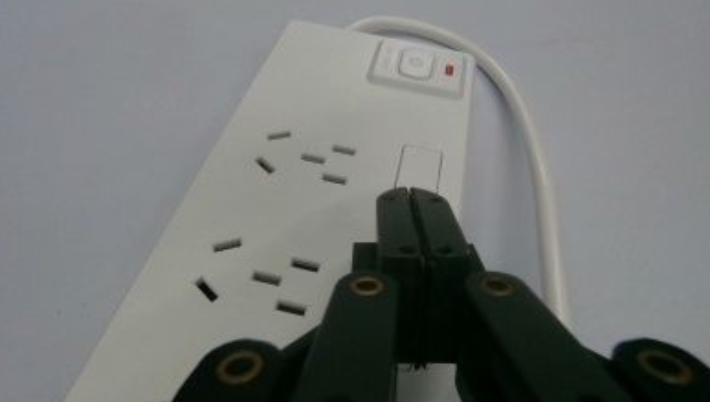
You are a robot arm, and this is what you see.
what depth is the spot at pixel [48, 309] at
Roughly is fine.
About 13 centimeters.

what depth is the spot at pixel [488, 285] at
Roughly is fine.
About 7 centimeters.

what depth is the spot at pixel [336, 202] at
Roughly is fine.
About 13 centimeters.

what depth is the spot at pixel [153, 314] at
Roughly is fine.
About 10 centimeters.

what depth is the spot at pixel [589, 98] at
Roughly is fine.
About 20 centimeters.

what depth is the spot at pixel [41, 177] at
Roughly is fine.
About 16 centimeters.

